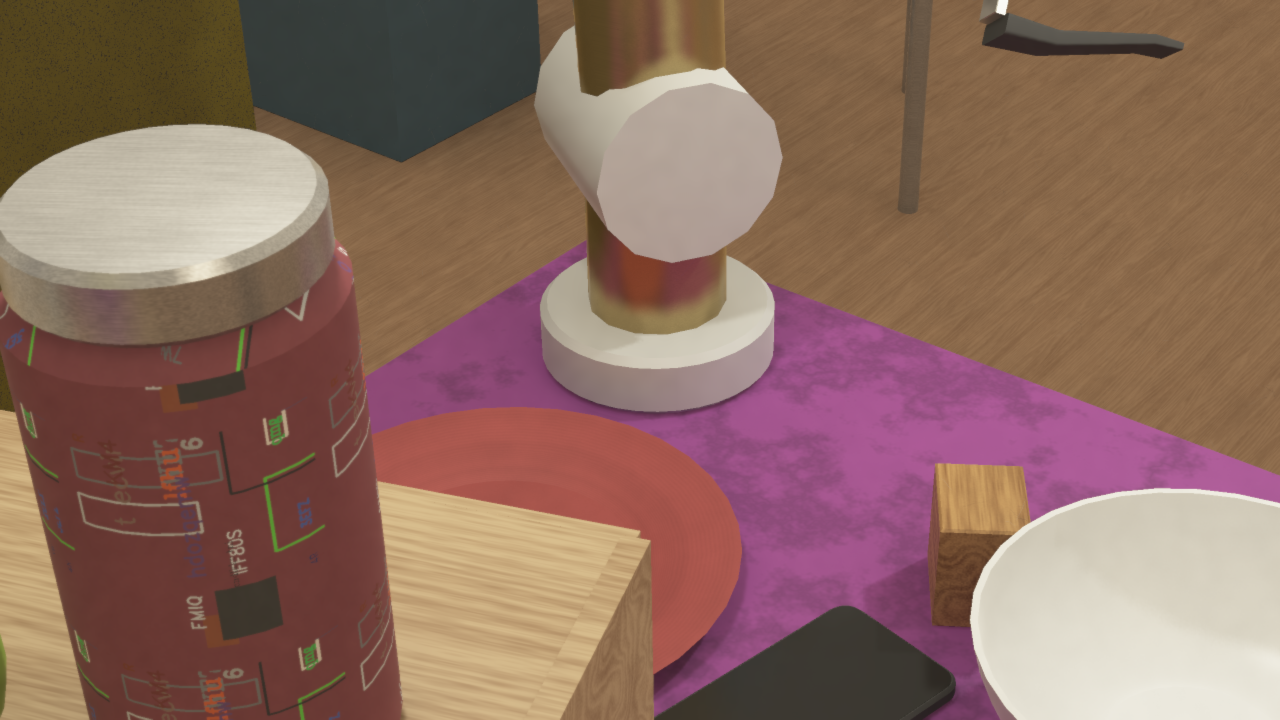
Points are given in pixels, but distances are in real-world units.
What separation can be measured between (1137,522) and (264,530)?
0.562m

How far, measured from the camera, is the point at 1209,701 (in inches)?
31.79

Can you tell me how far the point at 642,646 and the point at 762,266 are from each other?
6.636 feet

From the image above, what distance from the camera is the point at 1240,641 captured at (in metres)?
0.823

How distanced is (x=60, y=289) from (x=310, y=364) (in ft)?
0.149

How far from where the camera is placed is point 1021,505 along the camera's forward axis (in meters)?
0.839

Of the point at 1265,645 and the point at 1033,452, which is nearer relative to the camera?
the point at 1265,645

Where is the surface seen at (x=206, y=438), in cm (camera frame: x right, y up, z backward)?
(-7.6, -1.4, -33.4)

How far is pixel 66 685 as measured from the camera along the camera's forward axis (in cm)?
43.0

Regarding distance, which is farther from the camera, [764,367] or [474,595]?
[764,367]

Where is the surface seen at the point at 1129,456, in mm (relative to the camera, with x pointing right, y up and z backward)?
(249, -49, -962)

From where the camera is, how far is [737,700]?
2.648ft

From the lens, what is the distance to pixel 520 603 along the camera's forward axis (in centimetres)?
45.1

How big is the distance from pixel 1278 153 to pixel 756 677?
2.141 metres

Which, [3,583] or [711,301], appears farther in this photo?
[711,301]

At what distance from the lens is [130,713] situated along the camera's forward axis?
37.3 cm

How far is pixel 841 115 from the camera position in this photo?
2855 mm

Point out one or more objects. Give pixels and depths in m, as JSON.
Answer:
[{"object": "block", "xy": [969, 531], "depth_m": 0.826}]
